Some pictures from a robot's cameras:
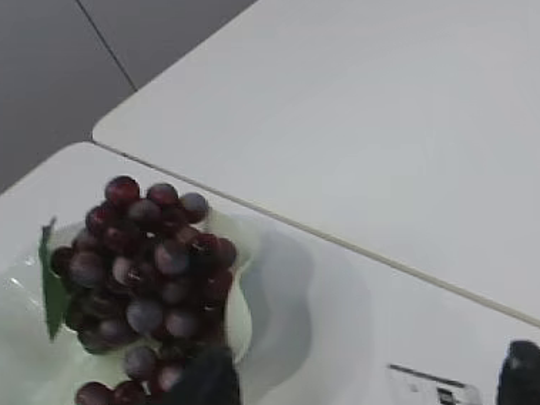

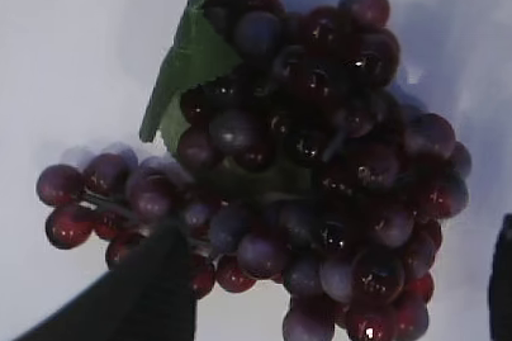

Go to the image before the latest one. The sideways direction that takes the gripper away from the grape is right.
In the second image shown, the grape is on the left.
